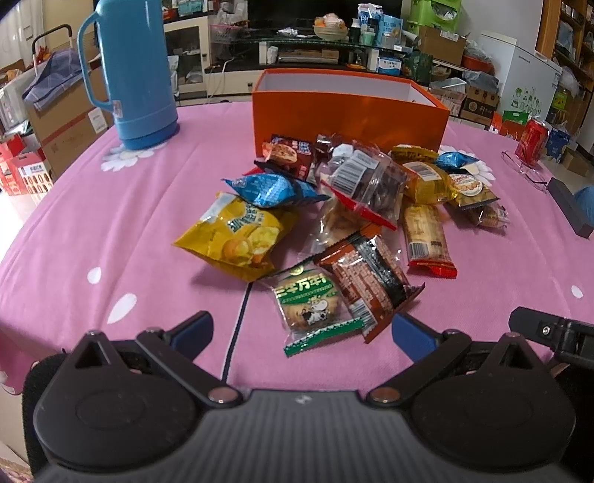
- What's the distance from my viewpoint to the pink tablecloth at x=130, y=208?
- 30.5 cm
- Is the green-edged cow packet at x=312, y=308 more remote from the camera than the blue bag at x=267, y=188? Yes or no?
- no
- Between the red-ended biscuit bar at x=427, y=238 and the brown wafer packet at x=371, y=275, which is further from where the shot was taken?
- the red-ended biscuit bar
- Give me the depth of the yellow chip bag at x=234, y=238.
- 22.1 cm
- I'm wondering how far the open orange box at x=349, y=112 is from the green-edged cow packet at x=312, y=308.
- 27.0 cm
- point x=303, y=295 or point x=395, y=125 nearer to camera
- point x=303, y=295
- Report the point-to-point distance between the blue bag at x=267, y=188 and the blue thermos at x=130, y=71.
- 35.9 cm
